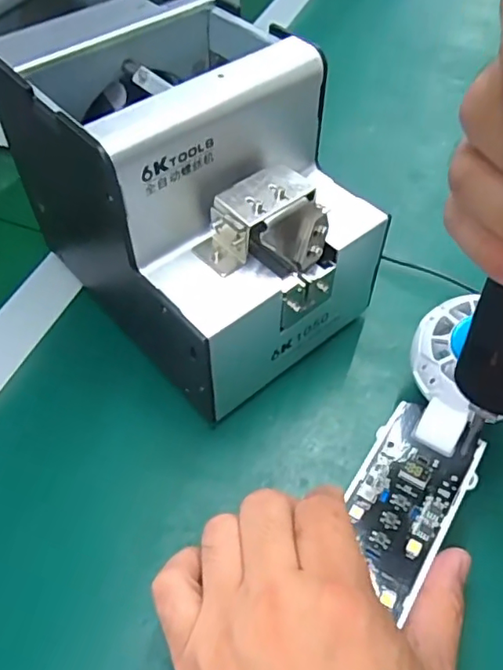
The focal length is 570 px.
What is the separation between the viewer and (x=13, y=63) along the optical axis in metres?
0.260

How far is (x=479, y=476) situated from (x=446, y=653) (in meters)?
0.087

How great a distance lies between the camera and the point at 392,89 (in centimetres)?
51.8

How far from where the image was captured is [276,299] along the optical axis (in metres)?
0.266

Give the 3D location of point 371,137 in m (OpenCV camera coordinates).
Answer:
(0.102, -0.168, 0.478)

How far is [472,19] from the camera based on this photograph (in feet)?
1.955

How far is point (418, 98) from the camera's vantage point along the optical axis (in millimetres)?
509

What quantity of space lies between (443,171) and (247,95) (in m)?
0.245

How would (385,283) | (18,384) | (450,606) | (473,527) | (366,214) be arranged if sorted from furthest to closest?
(385,283) → (18,384) → (366,214) → (473,527) → (450,606)

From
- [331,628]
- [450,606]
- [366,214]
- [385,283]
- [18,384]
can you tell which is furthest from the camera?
[385,283]

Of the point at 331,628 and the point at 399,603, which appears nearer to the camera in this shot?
the point at 331,628

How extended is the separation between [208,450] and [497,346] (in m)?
0.160

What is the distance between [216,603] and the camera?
0.207m

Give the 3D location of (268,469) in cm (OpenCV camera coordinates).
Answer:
(0.9, 7.0, 29.7)

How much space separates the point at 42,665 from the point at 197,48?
32.3 centimetres

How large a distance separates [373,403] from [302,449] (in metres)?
0.050

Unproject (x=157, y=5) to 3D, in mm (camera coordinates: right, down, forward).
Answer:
(-50, -176, 298)

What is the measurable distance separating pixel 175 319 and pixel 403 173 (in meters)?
0.270

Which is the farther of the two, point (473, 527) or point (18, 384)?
point (18, 384)

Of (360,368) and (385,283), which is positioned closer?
(360,368)

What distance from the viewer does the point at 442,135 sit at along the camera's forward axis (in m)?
0.475

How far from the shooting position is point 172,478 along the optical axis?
11.86 inches

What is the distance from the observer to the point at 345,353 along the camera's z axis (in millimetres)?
344
